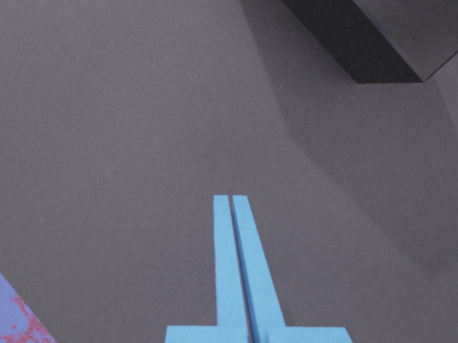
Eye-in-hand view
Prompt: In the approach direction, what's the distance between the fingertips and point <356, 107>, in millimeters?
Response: Something like 44 millimeters.

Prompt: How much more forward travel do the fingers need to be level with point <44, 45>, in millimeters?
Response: Looks like 50 millimeters.

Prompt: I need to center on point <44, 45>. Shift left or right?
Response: That's left.

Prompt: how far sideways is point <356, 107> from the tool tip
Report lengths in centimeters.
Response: About 7.3 centimeters to the right, I think.

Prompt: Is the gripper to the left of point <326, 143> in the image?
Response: yes

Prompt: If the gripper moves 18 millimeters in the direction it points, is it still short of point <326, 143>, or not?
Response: yes

